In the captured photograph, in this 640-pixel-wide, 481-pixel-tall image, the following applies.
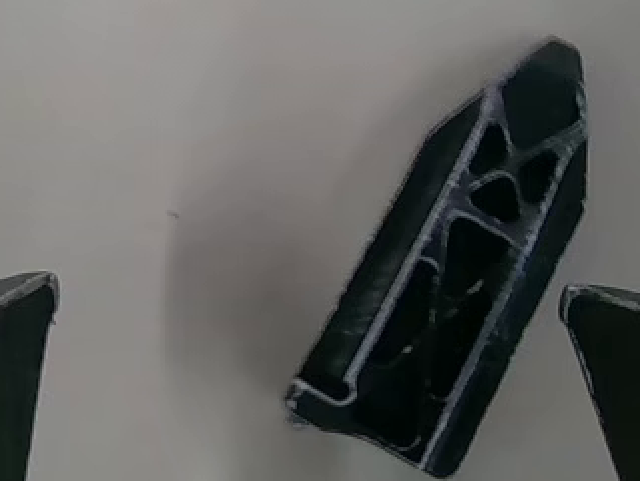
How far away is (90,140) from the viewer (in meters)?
0.139

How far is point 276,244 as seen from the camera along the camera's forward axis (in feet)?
0.437

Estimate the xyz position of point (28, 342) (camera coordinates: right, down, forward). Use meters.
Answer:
(-0.035, 0.012, 0.092)

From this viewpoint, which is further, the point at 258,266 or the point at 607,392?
the point at 258,266

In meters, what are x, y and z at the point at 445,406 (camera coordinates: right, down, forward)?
(0.018, 0.023, 0.113)

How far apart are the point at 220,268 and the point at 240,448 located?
1.16 inches

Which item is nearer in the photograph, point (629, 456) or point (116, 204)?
point (629, 456)

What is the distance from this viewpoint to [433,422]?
112 millimetres

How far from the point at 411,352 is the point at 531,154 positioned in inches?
1.34

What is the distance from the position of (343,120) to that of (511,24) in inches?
1.32

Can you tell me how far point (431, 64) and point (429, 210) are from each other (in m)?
0.034

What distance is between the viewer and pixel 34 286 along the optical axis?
0.313 ft

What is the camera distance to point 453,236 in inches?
4.53

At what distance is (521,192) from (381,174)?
2.6 centimetres

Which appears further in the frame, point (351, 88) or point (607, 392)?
point (351, 88)

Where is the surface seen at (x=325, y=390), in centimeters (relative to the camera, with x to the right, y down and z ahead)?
(0.1, 2.1, 11.2)

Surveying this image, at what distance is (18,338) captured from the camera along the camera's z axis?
0.087 metres

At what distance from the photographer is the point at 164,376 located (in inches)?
5.12

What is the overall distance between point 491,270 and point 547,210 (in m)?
0.012

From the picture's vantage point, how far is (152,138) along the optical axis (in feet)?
0.453

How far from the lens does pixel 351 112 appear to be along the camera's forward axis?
0.137m
